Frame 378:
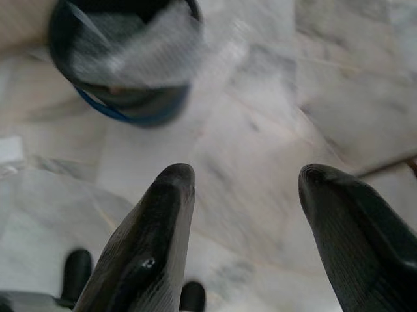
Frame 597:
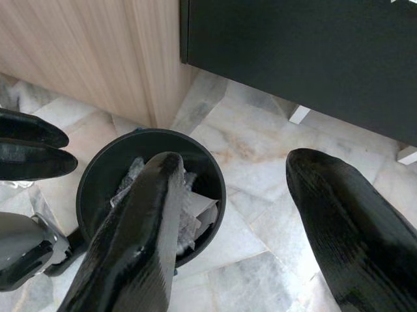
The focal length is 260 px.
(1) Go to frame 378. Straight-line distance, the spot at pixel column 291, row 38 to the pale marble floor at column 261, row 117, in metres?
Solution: ~0.288 metres.
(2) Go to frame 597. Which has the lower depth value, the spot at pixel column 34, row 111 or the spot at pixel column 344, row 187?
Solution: The spot at pixel column 344, row 187.
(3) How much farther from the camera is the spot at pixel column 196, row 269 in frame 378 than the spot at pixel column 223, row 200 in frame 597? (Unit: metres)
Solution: 0.124 metres.
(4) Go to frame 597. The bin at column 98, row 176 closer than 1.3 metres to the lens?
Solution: Yes.
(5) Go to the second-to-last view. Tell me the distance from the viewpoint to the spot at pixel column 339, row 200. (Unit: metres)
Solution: ~0.069 metres.
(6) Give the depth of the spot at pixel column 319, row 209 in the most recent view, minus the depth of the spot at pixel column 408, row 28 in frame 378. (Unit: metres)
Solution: -0.791 metres.
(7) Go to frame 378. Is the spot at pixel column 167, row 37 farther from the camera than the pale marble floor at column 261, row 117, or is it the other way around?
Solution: The pale marble floor at column 261, row 117.
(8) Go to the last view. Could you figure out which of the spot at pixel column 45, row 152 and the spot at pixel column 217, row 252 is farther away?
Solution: The spot at pixel column 217, row 252.
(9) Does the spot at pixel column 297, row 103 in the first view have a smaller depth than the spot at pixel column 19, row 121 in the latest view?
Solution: No.
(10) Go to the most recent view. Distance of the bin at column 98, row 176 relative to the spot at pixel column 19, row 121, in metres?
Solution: ~0.391 metres.
